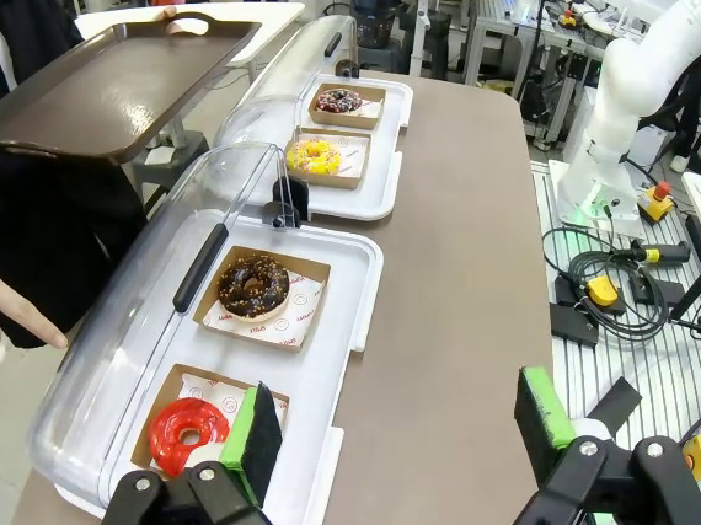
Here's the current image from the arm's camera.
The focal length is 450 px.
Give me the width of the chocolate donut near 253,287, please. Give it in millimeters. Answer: I'd say 91 mm.
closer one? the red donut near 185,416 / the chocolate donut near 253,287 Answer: The nearer one is the red donut.
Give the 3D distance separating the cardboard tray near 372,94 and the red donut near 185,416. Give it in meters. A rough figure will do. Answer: approx 0.74 m
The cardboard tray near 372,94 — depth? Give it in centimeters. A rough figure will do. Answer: Approximately 92 cm.
